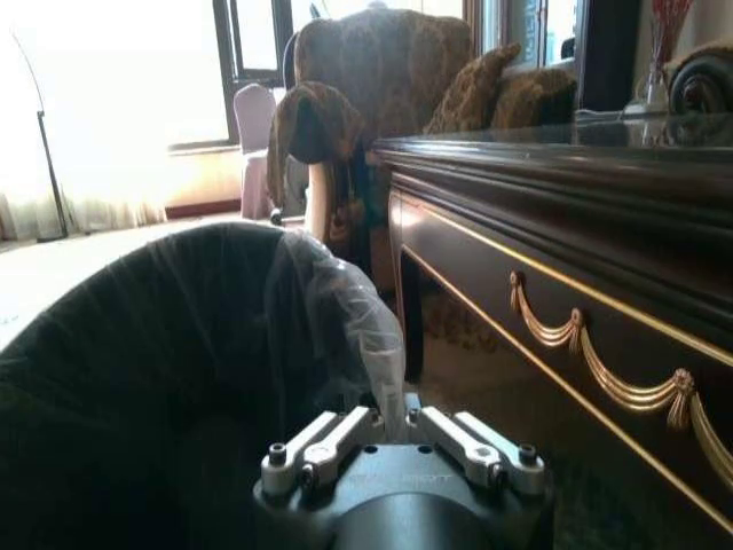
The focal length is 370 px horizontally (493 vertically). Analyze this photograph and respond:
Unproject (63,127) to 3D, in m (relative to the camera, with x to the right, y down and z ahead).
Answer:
(-2.657, -1.003, 3.203)

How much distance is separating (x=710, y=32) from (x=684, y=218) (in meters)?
2.591

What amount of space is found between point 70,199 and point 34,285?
1.526 meters

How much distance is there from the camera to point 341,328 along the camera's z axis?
0.227 meters

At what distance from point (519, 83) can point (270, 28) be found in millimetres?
2894

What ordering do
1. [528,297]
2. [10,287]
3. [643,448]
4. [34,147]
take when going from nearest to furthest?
[643,448] → [528,297] → [10,287] → [34,147]

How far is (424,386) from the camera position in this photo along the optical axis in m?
1.040

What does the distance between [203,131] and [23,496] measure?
4010 mm

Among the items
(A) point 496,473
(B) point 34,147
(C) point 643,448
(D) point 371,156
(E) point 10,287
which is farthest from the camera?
(B) point 34,147

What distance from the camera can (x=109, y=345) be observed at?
21.6cm

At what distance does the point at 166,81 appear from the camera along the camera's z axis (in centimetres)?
352.1

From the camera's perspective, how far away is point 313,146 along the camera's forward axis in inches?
52.61

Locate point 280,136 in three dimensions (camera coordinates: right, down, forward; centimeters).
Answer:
(-31.4, -37.7, 128.8)

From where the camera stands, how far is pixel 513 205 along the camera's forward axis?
477 millimetres

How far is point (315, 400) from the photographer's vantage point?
0.234 m

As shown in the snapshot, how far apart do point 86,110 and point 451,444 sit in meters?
4.135

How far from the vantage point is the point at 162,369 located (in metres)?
0.231

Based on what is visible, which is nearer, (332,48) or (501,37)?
(332,48)

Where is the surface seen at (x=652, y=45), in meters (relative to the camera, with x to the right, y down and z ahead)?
(1.656, -1.047, 2.187)

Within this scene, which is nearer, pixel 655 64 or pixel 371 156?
pixel 371 156

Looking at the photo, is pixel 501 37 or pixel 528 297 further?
pixel 501 37

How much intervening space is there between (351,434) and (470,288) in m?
0.498

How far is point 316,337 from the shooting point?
0.768ft
